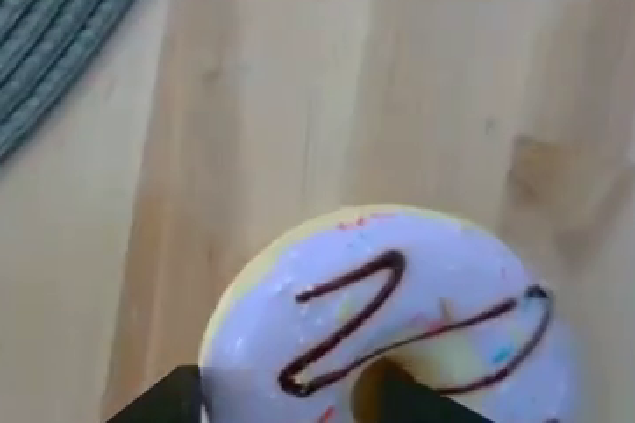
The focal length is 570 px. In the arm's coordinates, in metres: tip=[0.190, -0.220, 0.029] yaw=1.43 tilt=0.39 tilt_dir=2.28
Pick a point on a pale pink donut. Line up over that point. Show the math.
Pale pink donut: at (276, 360)
Going straight down, the gripper lands at: (298, 394)
Error right in the picture ~ -0.005 m
Error up in the picture ~ 0.007 m
Picture right, in the arm's axes = (cos(yaw), sin(yaw)) = (cos(1.43), sin(1.43)) = (0.140, 0.990)
Picture up, in the arm's axes = (-sin(yaw), cos(yaw)) = (-0.990, 0.140)
Move = error right * picture right + error up * picture up = -0.005 * (0.140, 0.990) + 0.007 * (-0.990, 0.140) = (-0.008, -0.004) m
Target = tip + move = (0.190, -0.220) + (-0.008, -0.004) = (0.182, -0.224) m
Length of the move = sqrt((-0.008)**2 + (-0.004)**2) = 0.009 m
Lined up before moving (within 0.02 m)? 0.009 < 0.02, so yes
